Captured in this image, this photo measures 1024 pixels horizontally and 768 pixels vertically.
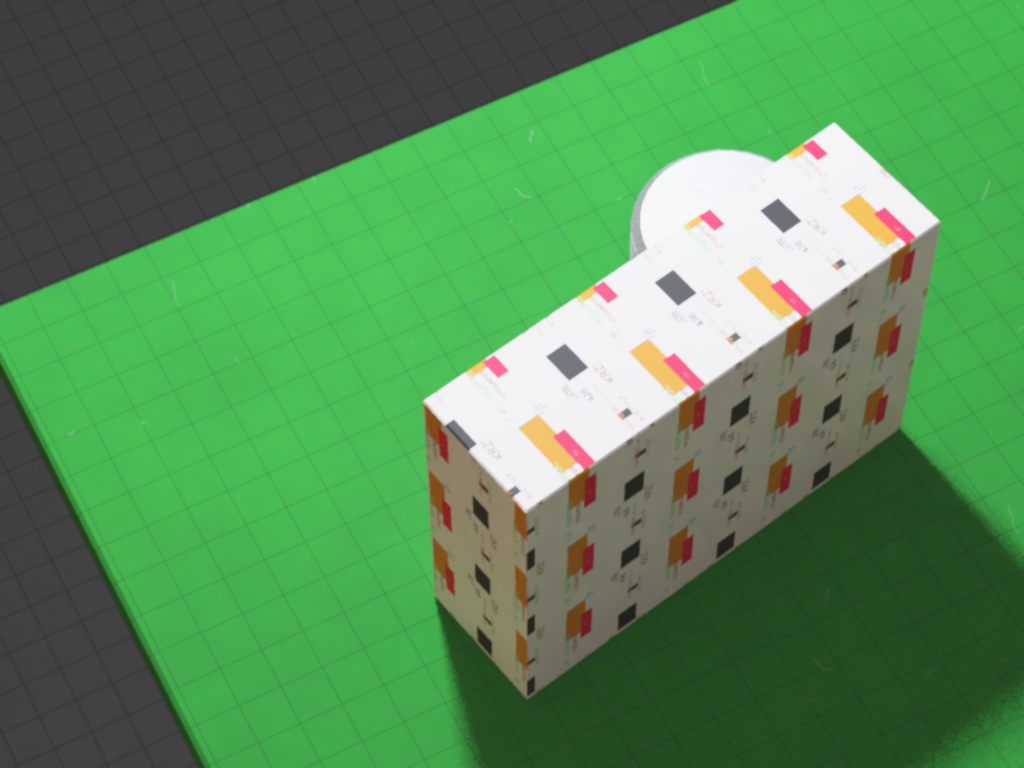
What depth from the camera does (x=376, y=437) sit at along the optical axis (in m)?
1.343

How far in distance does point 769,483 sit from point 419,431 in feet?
0.529

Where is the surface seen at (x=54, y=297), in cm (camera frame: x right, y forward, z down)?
(-20.6, 138.3, -3.9)

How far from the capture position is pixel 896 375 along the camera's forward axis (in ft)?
4.248

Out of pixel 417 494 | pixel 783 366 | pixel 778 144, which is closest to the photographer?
pixel 783 366

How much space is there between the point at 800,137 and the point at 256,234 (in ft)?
0.843

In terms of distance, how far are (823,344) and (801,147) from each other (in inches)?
3.16

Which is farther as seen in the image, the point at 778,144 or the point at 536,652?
the point at 778,144

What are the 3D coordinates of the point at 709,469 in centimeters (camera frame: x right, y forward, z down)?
(7.9, 123.0, 3.4)

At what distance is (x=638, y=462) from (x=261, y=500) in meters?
0.217

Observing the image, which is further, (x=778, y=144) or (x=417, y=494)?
(x=778, y=144)

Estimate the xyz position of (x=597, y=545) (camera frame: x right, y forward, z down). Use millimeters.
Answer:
(34, 1208, 64)

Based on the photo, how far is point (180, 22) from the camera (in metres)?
2.576

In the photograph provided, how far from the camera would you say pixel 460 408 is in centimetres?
116.5

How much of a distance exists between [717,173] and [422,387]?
16.4 cm

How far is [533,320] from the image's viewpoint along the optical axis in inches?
54.12

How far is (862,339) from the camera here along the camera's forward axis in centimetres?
124.1

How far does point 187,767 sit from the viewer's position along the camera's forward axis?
221.3 centimetres

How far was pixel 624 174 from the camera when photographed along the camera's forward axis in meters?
1.417

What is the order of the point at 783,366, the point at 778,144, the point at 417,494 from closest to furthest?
the point at 783,366 < the point at 417,494 < the point at 778,144

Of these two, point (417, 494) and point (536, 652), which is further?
point (417, 494)

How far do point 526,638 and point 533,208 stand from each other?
0.256 m

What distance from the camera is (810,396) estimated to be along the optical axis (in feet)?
4.091
